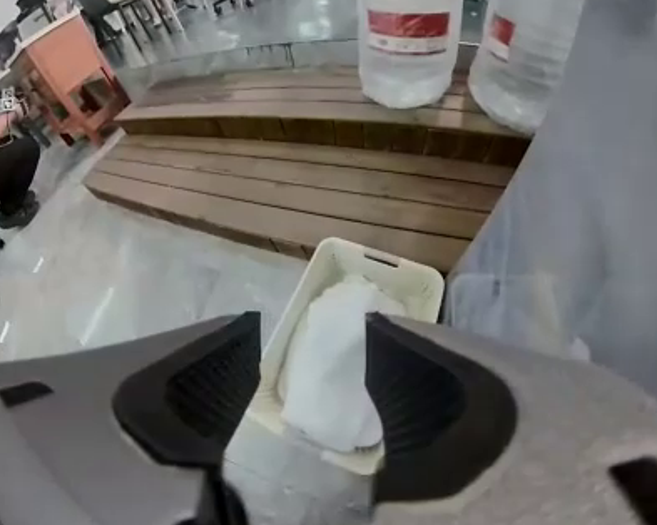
Tell me by how much the spot at x=273, y=280 is farther from the camera than the basket at x=366, y=261. [millimetres] Reply in plain English.
Relative to the camera, the spot at x=273, y=280 is deeper than the basket at x=366, y=261 by 119 mm.
Which one is farther, camera-wise: the wooden platform at x=291, y=189 or the spot at x=400, y=47? Reply in plain English.
Of the pair the wooden platform at x=291, y=189 and the spot at x=400, y=47, the one farther out is the wooden platform at x=291, y=189.
How far is the spot at x=524, y=101 from where the picture was taken? [millimetres] Reply in plain English.
Measured from the camera, the spot at x=524, y=101 is 460 mm away.
Could you tell me how far apart the spot at x=273, y=280 and the basket at x=366, y=261 really are? [millimetres] Reply in plain English.
The vector from the spot at x=273, y=280 to the basket at x=366, y=261 has a length of 262 mm.
Need depth of the spot at x=99, y=91 from the camera. [millimetres] Reply in plain English.
The camera is separated from the spot at x=99, y=91 by 1047 mm.
What is the depth value of the spot at x=191, y=87? [millimetres] Reply in plain English.
The estimated depth of the spot at x=191, y=87 from the camera is 846 mm.
Please tell me the depth of the spot at x=152, y=54 as seen from the camera. [millimetres] Reply in plain English.
The z-distance from the camera to the spot at x=152, y=54 is 1039 mm.
